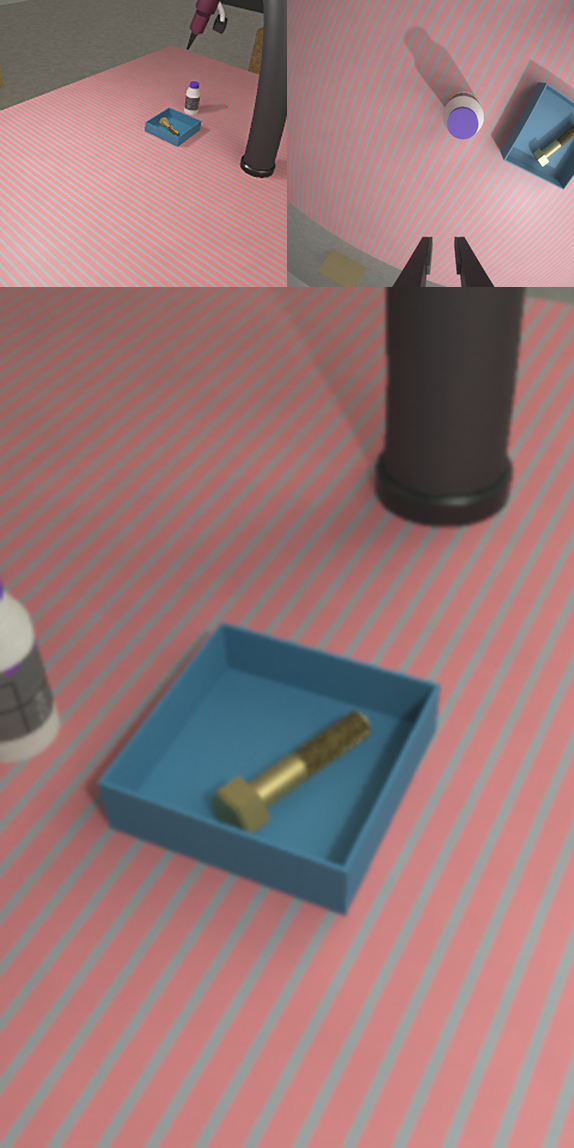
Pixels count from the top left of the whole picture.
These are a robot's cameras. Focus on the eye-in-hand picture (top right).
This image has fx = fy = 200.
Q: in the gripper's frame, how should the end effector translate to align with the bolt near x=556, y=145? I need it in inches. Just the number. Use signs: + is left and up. [-7, +2]
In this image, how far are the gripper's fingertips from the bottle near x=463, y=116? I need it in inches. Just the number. 5
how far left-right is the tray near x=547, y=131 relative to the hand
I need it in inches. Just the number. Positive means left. -6
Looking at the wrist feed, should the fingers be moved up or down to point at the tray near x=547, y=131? up
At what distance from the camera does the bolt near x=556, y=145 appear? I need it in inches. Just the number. 10
